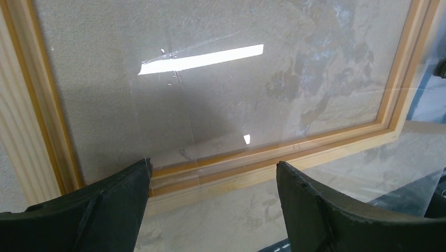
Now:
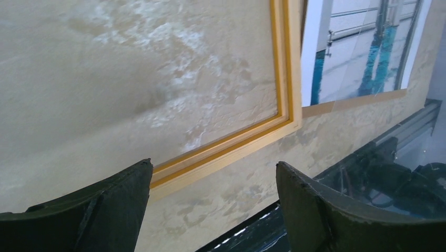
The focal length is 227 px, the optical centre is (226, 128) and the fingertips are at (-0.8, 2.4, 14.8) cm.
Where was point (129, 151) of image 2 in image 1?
[251, 122]
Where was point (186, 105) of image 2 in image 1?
[313, 85]
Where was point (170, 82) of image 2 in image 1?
[310, 56]
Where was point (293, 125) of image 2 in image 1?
[392, 135]
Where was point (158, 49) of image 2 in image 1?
[315, 16]
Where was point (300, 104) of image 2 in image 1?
[404, 115]
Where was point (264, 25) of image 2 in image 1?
[400, 22]
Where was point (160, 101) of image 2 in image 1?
[295, 73]
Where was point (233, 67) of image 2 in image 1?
[361, 58]
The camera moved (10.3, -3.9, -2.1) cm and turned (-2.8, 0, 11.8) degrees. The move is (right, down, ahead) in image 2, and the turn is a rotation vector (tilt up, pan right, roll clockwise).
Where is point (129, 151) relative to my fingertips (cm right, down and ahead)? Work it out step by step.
Same point in image 1: (251, 122)
Lens distortion: small
Corrected for the turn = (251, 122) rotated by (2.8, 0, -11.8) degrees = (248, 106)
Disparity in x = 248 − 129 = 119 px
Pixels from centre = 248 − 226 = 22 px
Depth = (focal length × move right − pixels from centre × move ahead) / disparity = (227 × 10.3 − 22 × (-2.1)) / 119 = (2338.1 − (-46.2)) / 119 = 2384.3 / 119 = 20.0 cm
Right of the camera = (x − centre x) × depth / focal length = (129 − 226) × 20.0 / 227 = -8.5 cm
Down from the camera = (y − centre y) × depth / focal length = (151 − 128) × 20.0 / 227 = 2.0 cm
Offset = (right, down, depth) − fingertips = (-8.5, 2.0, 20.0) − (-0.8, 2.4, 14.8) = (-7.7, -0.4, 5.2) cm
Between the fingers? no
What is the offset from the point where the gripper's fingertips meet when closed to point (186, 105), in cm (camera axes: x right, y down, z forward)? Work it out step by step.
Same point in image 1: (313, 85)
Lens distortion: small
Corrected for the turn = (313, 85) rotated by (2.8, 0, -11.8) degrees = (302, 56)
Disparity in x = 302 − 186 = 116 px
Pixels from centre = 302 − 226 = 76 px
Depth = (focal length × move right − pixels from centre × move ahead) / disparity = (227 × 10.3 − 76 × (-2.1)) / 116 = (2338.1 − (-159.6)) / 116 = 2497.7 / 116 = 21.5 cm
Right of the camera = (x − centre x) × depth / focal length = (186 − 226) × 21.5 / 227 = -3.8 cm
Down from the camera = (y − centre y) × depth / focal length = (105 − 128) × 21.5 / 227 = -2.2 cm
Offset = (right, down, depth) − fingertips = (-3.8, -2.2, 21.5) − (-0.8, 2.4, 14.8) = (-3.0, -4.6, 6.7) cm
Between the fingers? no
